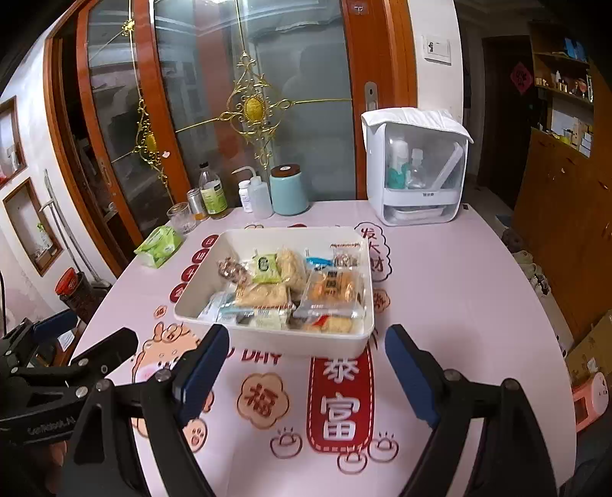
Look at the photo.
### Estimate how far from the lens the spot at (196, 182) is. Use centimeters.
Around 75.3 cm.

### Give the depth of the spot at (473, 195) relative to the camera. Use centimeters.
Around 221.1 cm.

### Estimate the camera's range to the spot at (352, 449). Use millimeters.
Around 229 mm.

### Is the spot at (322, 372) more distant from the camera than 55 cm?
No.

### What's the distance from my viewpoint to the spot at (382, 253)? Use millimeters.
Around 512 mm.

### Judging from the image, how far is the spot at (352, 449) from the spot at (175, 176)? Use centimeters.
Around 91.2 cm.

